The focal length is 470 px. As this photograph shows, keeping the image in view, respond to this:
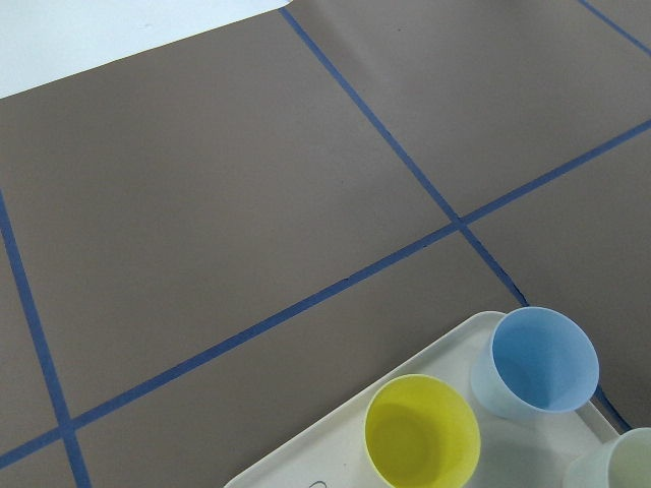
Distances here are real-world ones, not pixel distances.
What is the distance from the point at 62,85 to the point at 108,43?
226 millimetres

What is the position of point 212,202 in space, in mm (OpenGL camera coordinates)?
(-118, 46, -491)

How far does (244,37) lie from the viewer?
61.6 cm

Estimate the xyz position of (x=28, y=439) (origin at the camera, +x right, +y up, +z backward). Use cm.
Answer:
(-23.7, -15.4, -37.6)

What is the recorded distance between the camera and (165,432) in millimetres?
383

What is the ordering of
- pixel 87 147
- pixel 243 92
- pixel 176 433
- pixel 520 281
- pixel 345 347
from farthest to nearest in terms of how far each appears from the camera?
pixel 243 92 > pixel 87 147 > pixel 520 281 > pixel 345 347 > pixel 176 433

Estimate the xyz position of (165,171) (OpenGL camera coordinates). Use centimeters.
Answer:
(-17.3, 8.1, -50.8)

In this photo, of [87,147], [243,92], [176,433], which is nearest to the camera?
[176,433]

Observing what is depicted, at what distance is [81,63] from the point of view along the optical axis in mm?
717

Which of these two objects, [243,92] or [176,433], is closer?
[176,433]

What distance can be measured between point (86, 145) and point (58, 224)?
0.332ft

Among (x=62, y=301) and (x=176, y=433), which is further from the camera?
(x=62, y=301)

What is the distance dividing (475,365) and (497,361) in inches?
1.29

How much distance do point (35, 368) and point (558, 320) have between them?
43.2 cm

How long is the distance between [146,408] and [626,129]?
0.60 meters

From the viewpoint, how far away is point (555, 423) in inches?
15.59

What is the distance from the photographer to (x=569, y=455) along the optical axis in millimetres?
384

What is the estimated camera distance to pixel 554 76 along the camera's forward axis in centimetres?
60.1

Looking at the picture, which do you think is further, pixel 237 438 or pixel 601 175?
pixel 601 175

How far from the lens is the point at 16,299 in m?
0.43

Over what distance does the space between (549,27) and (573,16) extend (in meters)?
0.05

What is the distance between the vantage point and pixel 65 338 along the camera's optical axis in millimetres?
417

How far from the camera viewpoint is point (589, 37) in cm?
64.1
